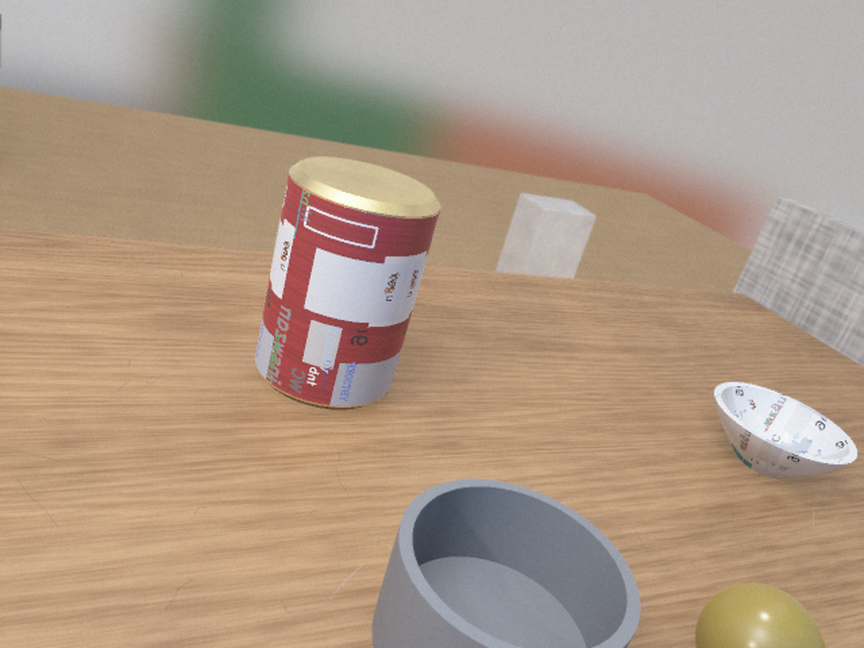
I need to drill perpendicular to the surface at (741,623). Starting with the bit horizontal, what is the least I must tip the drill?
Roughly 40°.
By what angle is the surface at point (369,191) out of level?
Roughly 0°.
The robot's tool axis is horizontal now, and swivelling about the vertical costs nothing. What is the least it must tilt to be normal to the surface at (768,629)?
Roughly 53°.
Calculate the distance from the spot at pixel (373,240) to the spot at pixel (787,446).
Roughly 0.292 meters.
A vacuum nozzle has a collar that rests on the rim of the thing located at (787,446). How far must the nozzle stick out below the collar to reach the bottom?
Roughly 0.024 meters.
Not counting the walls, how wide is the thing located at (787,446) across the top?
Roughly 0.073 meters.
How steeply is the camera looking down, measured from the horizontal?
Roughly 24°.
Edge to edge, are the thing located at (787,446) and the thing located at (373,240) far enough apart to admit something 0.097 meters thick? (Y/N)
Y.
